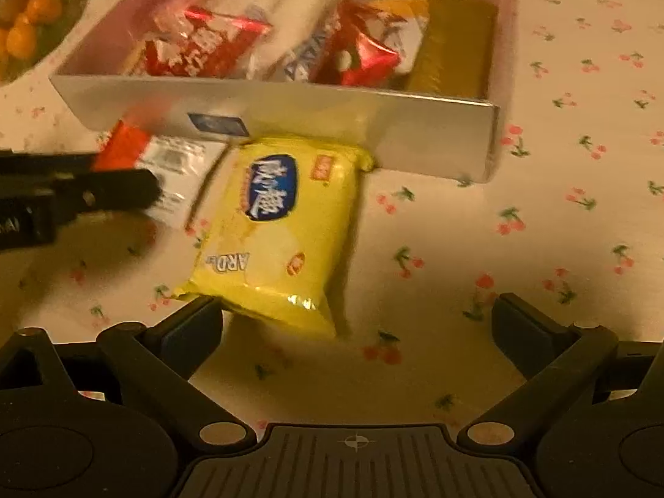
If the picture loses rows of pixels from its top, does the blue oval label at (273, 178) outlast the red snack packet at (358, 59)?

yes

Taking the top-left corner as the origin, which would have the maximum y pixel coordinate, the blue oval label at (273, 178) or the yellow snack pack at (270, 255)?

the yellow snack pack

